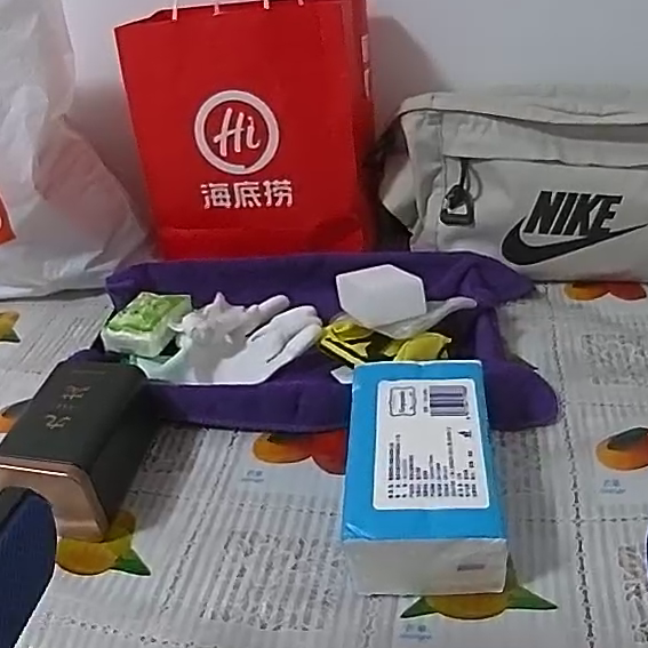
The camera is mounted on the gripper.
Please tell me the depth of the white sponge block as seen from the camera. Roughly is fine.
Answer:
About 54 centimeters.
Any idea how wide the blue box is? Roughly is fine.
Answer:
About 9 centimeters.
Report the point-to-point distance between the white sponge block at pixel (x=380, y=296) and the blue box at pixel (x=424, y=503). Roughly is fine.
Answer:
About 20 centimeters.
